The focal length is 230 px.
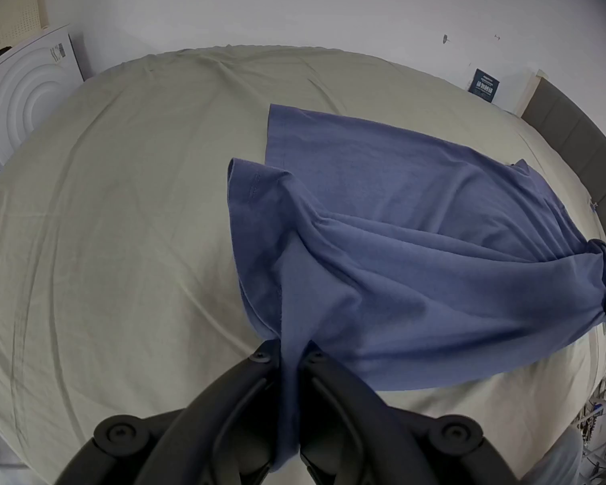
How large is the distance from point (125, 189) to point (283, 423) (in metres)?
0.258

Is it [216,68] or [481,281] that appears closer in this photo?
[481,281]

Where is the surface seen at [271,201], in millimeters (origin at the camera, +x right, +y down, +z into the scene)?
(-23, -30, 165)

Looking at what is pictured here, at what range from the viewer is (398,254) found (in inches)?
6.76

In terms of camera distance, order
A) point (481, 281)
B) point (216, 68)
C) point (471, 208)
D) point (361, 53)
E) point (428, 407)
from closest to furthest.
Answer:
point (428, 407), point (481, 281), point (471, 208), point (216, 68), point (361, 53)

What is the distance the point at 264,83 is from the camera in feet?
1.130

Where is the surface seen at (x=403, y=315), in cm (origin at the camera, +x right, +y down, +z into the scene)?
(7.1, 5.1, 14.6)

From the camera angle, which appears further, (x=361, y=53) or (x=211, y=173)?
(x=361, y=53)

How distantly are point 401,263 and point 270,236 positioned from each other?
0.104 meters

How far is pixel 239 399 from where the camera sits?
60 mm

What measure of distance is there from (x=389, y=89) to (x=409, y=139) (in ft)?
0.797

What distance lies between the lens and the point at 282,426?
7.8 cm

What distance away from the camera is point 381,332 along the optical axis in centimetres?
14.0

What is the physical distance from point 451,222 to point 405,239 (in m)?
0.079

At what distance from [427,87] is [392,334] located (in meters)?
0.695

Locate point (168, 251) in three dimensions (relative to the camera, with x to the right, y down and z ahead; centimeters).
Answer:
(-11.1, 0.7, 16.7)

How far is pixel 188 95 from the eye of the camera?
307 mm

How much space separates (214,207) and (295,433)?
18.1cm

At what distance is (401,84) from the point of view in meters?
0.458

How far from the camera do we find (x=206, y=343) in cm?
13.8

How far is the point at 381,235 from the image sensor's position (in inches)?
7.28

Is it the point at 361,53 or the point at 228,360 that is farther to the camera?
the point at 361,53

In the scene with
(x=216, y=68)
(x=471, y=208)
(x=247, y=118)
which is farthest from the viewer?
(x=216, y=68)
